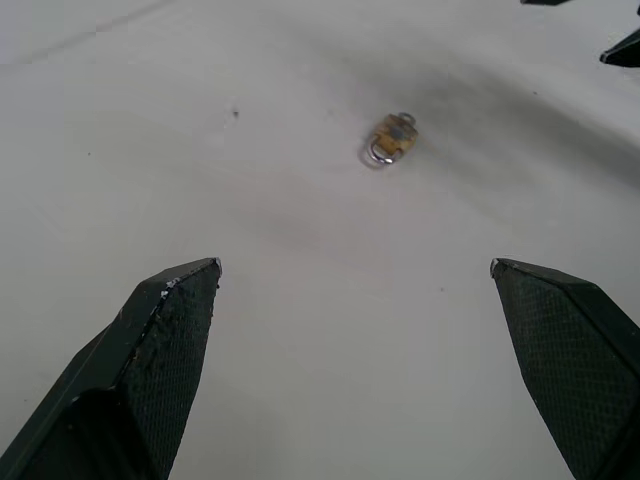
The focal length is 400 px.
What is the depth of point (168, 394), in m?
0.069
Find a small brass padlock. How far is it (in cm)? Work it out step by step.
Pixel: (394, 137)
Endpoints: (379, 125), (406, 152)
Span in pixels = sqrt((406 - 379)^2 + (152 - 125)^2) = 38 px
Actual span: about 2.4 cm
Depth = focal length * actual span / span in pixels = 400 * 2.4 / 38 = 25.3 cm
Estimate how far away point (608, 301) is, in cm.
7.0
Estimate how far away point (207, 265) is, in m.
0.092
